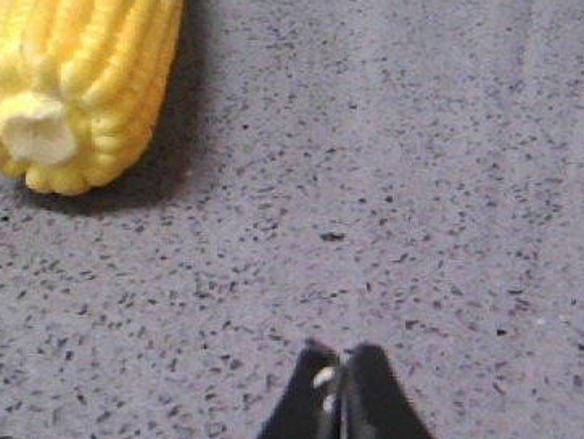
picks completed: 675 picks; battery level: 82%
Q1. How far away from the viewer does pixel [31, 346] sit, in m?
A1. 0.18

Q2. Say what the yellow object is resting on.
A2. a grey speckled surface

Q3. How far off is the corn @ [71, 36] from whoever took this picture, in m?
A3. 0.19

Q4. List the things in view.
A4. corn, grey speckled surface, dark gripper tips

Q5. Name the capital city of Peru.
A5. Lima

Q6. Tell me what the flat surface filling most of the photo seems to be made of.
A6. stone or terrazzo

Q7. So how far away from us is pixel [462, 190] in this picture, in m?
A7. 0.22

Q8. does pixel [102, 15] exceed 0.098 meters in distance from the camera
Yes or no?
A8. Yes.

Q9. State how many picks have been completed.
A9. 675 picks

